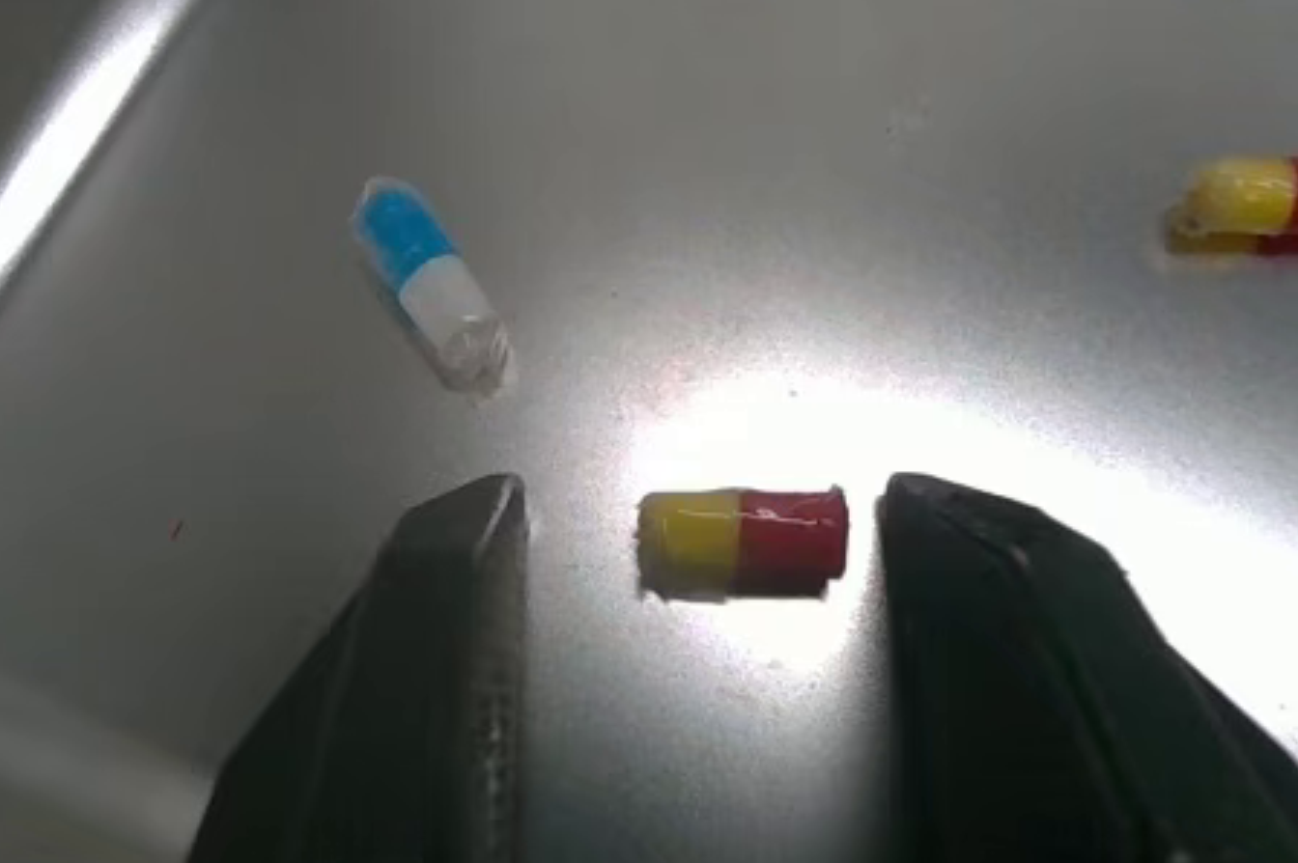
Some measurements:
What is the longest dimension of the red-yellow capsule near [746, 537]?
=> My estimate is 1.9 centimeters.
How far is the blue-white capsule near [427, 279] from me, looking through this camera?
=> It's about 10.8 centimeters away.
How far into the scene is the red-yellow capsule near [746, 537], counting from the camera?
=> Close to 9.8 centimeters.
